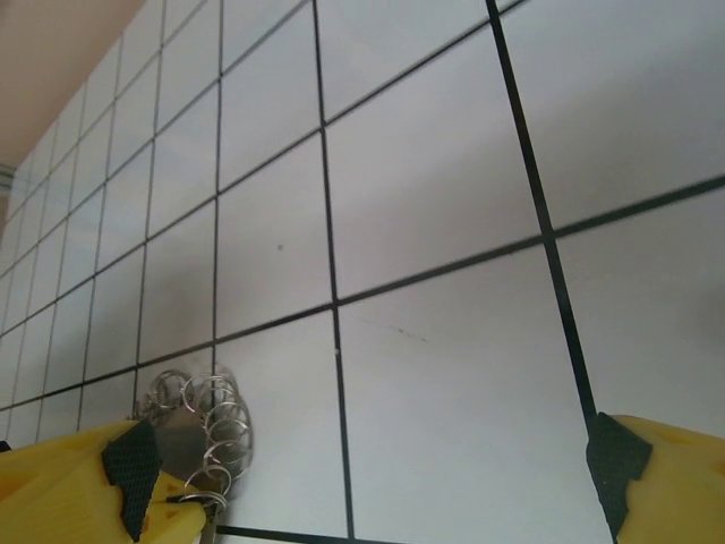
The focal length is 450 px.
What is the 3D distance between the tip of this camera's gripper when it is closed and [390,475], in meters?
0.091

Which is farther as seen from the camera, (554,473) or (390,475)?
(390,475)

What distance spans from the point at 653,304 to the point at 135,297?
0.345 metres

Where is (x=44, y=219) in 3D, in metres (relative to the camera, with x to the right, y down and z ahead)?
(-0.409, -0.074, 0.571)

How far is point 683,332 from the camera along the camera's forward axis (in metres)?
0.123

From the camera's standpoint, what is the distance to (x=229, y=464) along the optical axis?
0.770 ft

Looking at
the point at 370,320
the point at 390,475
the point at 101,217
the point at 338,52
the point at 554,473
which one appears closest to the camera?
the point at 554,473

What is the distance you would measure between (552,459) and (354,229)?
12.5 cm

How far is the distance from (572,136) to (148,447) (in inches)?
6.15

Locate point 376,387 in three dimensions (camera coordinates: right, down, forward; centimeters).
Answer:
(0.6, 4.6, 18.6)

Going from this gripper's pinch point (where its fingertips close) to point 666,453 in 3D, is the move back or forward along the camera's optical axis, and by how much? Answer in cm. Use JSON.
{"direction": "back", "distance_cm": 2.2}

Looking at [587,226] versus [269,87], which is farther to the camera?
[269,87]

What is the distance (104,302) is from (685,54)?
42.2 centimetres

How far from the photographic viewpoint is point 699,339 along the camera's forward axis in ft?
0.395

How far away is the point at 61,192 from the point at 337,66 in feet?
1.517

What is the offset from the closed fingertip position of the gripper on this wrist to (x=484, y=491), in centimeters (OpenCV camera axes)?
(3.9, 3.7, 5.6)

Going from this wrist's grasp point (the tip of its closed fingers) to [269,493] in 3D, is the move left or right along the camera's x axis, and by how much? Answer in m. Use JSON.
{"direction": "left", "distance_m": 0.047}

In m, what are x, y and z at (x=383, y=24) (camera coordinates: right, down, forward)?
(0.011, -0.129, 0.228)

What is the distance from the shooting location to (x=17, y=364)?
1.712 ft

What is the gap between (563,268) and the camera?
0.147 meters

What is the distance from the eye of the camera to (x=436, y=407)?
166 millimetres

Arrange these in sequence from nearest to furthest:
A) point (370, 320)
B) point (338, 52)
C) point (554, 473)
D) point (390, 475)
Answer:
point (554, 473)
point (390, 475)
point (370, 320)
point (338, 52)

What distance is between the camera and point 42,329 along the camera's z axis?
486 millimetres

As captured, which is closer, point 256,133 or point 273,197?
point 273,197

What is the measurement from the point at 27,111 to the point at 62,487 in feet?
2.544

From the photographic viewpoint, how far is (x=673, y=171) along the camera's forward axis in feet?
0.434

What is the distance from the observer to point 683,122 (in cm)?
13.3
